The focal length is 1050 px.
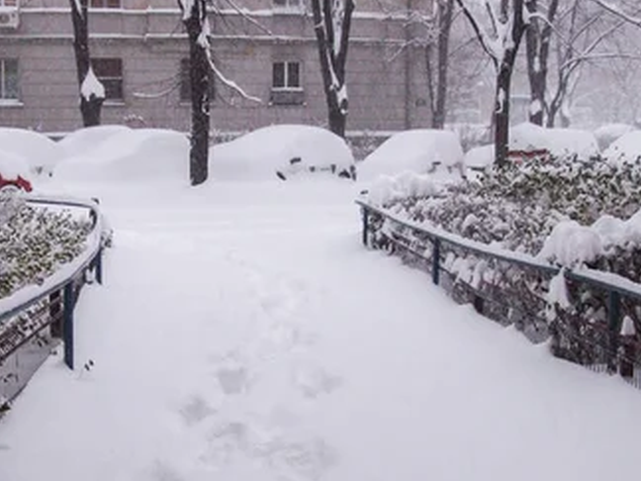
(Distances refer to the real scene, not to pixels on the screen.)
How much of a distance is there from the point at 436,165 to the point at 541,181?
1452 centimetres

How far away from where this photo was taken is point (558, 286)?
6.90 meters

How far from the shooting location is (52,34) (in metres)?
37.5

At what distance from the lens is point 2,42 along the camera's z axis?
37.4m

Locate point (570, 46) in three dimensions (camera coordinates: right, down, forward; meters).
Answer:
(9.96, -7.69, 42.64)

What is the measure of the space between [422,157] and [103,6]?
17.4m

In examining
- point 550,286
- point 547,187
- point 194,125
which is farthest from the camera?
point 194,125

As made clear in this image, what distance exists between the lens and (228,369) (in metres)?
7.65

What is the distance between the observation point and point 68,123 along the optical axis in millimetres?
37814

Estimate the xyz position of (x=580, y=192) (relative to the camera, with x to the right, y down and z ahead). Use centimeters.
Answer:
(242, -44, 989)

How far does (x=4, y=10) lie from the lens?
120ft

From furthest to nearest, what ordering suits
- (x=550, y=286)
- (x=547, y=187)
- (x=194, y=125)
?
(x=194, y=125) → (x=547, y=187) → (x=550, y=286)

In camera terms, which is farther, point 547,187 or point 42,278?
point 547,187

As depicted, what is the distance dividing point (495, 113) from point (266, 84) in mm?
16102

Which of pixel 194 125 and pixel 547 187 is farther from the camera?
pixel 194 125

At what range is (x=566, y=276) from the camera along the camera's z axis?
22.4ft

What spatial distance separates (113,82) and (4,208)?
25.2 metres

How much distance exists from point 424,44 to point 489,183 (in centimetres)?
2766

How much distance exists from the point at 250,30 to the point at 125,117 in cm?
548

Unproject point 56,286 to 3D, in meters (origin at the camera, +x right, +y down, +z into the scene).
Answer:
(-1.62, 0.28, 6.40)

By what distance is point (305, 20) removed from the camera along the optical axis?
39.0 m

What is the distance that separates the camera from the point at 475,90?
81.1 m
